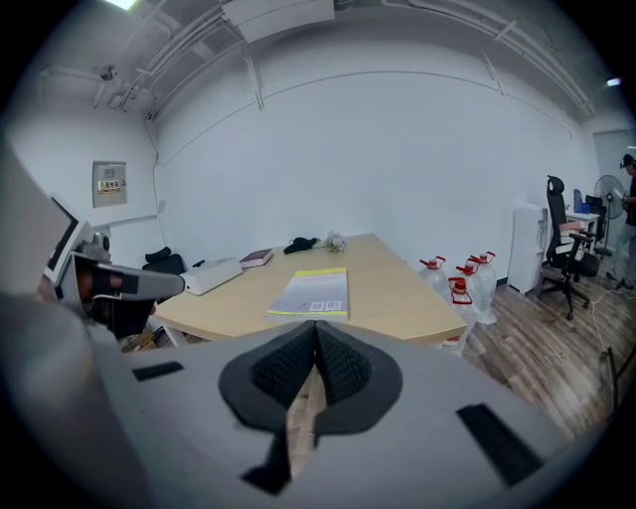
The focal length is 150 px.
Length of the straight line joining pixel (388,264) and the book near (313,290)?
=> Just about 292 millimetres.
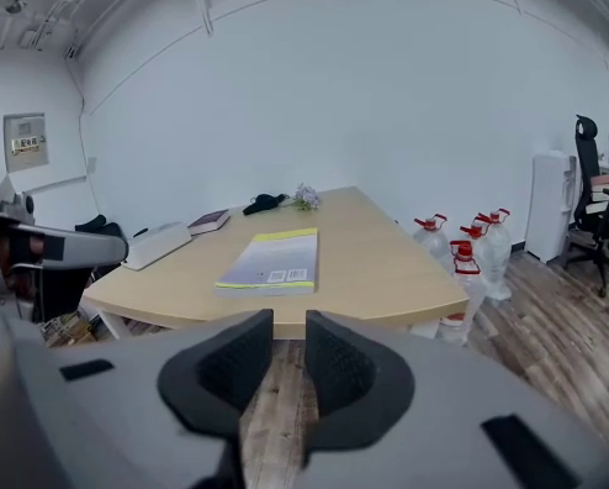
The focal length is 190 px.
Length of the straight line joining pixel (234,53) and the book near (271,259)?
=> Just about 1327 millimetres.
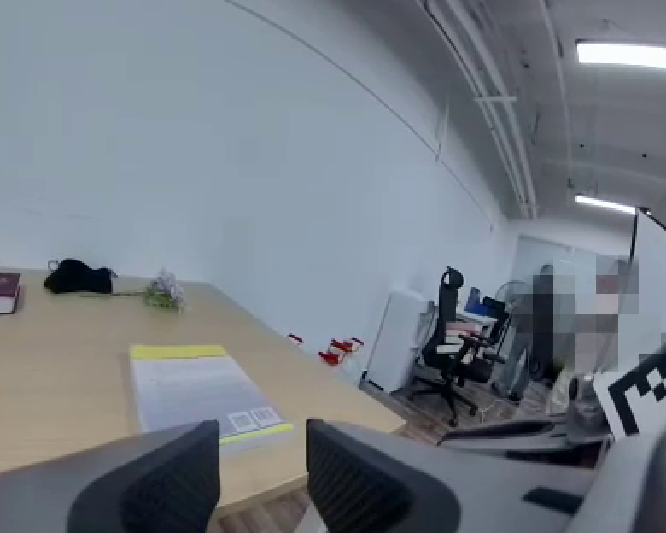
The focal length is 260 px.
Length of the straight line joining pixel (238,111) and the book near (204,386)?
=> Just about 1166 millimetres.
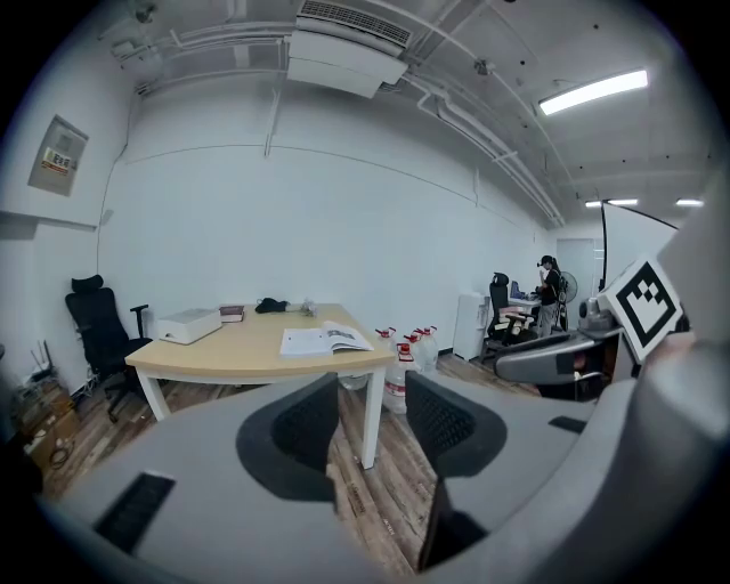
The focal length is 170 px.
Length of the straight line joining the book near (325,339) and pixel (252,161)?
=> Just about 1565 millimetres.
